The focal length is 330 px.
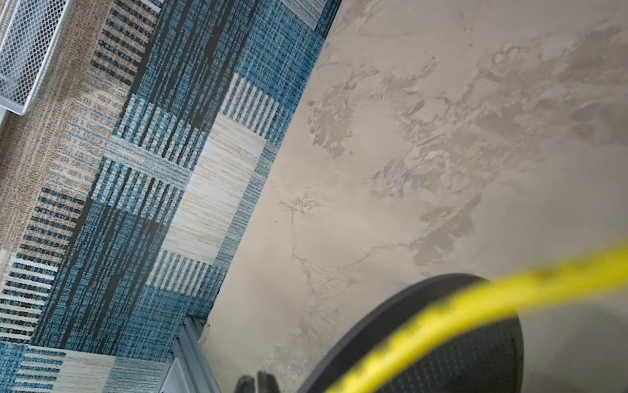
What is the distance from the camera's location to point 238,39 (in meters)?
0.563

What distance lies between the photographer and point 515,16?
342mm

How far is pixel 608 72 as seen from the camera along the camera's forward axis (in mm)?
275

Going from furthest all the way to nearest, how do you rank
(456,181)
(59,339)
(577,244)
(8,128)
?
(59,339) → (8,128) → (456,181) → (577,244)

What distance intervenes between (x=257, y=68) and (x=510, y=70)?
0.398 meters

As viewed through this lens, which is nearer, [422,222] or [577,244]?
[577,244]

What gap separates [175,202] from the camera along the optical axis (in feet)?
1.828

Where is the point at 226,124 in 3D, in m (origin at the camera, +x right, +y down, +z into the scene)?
(-0.161, -0.121, 0.583)

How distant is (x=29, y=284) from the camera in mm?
446

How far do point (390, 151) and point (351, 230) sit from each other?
0.305 feet

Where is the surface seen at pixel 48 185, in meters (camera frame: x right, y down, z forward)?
(-0.402, -0.016, 0.437)

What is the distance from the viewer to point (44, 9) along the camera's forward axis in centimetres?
37.0

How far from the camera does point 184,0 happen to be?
0.499 metres

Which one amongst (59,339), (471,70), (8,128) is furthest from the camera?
(59,339)

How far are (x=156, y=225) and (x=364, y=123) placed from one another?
0.382 meters

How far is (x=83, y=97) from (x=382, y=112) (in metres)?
0.423

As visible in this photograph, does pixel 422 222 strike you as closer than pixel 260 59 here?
Yes

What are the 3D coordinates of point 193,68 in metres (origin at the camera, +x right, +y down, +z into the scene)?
(-0.202, -0.199, 0.528)

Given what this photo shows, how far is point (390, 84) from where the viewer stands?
0.427 m

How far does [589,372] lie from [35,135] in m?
0.619

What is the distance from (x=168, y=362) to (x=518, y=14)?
0.719 m

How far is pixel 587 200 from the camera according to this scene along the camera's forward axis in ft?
0.840

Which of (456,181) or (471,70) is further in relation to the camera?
(471,70)
